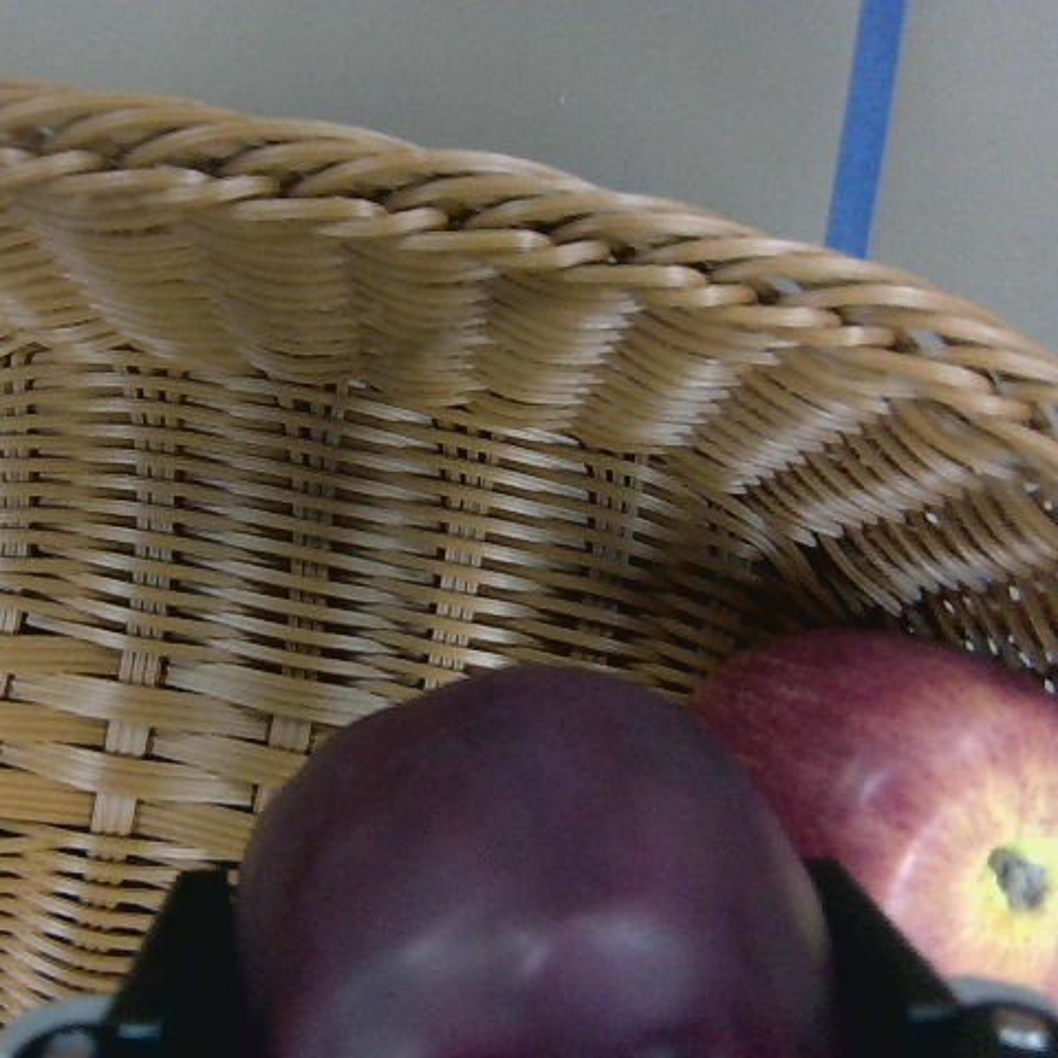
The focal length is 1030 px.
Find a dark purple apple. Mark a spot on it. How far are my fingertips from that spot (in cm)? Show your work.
Where the fingertips would meet: at (503, 898), depth ≈ 16.0 cm
Dark purple apple: at (532, 871), depth ≈ 11.3 cm
Ahead = object depth − fingertip depth = 11.3 − 16.0 = -4.7 cm
Right of the fingertips ≈ 0.0 cm
Down from the fingertips ≈ -2.0 cm
Straight-line distance = √(ahead² + right² + down²) = √((-4.7)² + 0.0² + (-2.0)²) = 5.1 cm
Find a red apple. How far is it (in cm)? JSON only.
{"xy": [953, 794], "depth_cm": 15.6}
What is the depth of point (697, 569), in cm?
22.4
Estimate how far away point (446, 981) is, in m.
0.108
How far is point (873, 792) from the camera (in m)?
0.158
